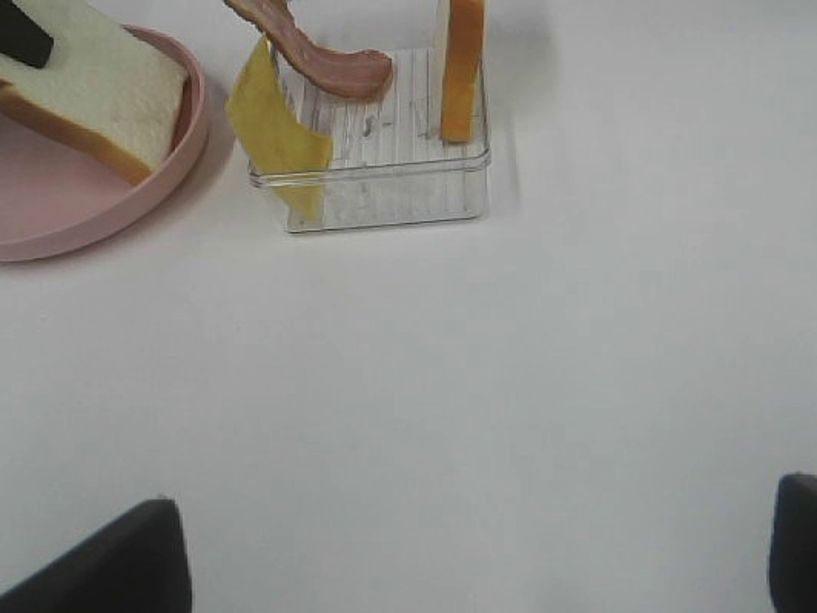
Fingertips: closer than 20 inches to the cheese slice at (458, 46)? (yes/no)
Answer: Yes
